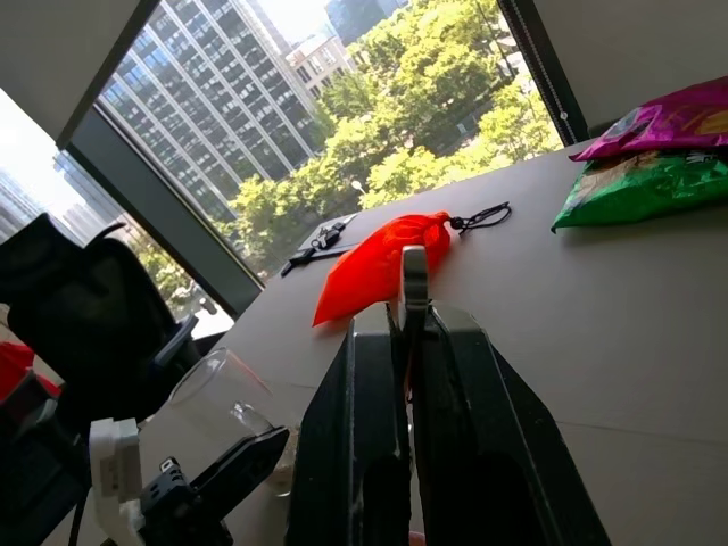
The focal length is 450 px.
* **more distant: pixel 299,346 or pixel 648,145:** Pixel 299,346.
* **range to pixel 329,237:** 82.7 cm.
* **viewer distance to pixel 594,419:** 28.1 cm.
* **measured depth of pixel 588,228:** 42.3 cm.
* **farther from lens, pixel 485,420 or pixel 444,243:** Pixel 444,243.
